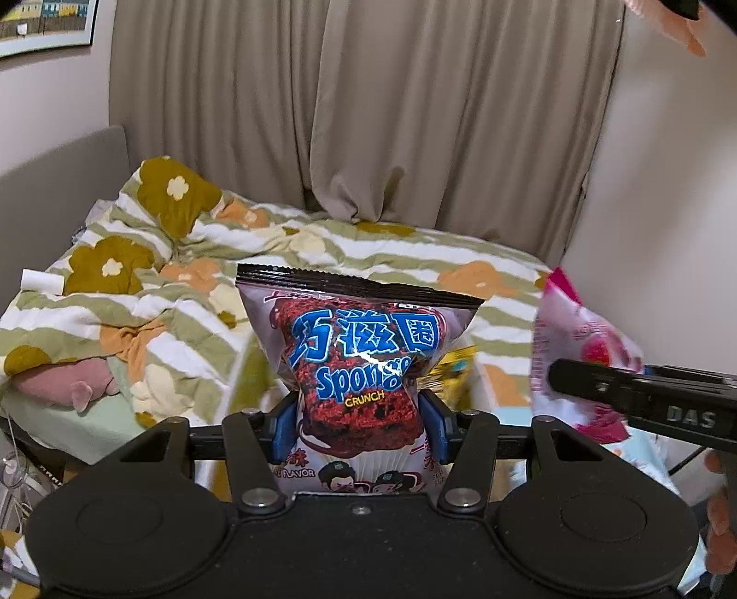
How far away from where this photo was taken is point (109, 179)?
3.362ft

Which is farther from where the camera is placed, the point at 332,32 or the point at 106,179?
the point at 106,179

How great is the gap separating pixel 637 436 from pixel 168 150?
1.812m

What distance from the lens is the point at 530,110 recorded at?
1.087 m

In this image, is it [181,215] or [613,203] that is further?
[613,203]

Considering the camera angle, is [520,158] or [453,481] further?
[520,158]

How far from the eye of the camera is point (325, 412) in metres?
0.107

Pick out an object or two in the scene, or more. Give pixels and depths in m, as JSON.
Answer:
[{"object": "pink bag", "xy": [585, 350], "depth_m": 0.148}, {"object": "pink plush toy", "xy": [69, 383], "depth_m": 0.513}, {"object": "purple Sponge Crunch snack bag", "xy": [359, 360], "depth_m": 0.117}]

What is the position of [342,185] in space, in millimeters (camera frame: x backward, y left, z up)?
(-1311, 75, 533)

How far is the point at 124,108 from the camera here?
1014 millimetres

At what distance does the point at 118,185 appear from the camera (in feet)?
3.603

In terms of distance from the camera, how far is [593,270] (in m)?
1.233

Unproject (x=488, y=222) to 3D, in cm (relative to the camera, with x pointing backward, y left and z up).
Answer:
(-144.6, -58.7, 43.6)

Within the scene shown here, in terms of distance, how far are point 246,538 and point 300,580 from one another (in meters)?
0.014

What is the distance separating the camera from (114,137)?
1.002m

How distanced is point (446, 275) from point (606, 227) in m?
0.795

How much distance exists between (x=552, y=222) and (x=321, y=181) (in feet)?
3.552

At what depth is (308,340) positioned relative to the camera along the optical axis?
122 millimetres
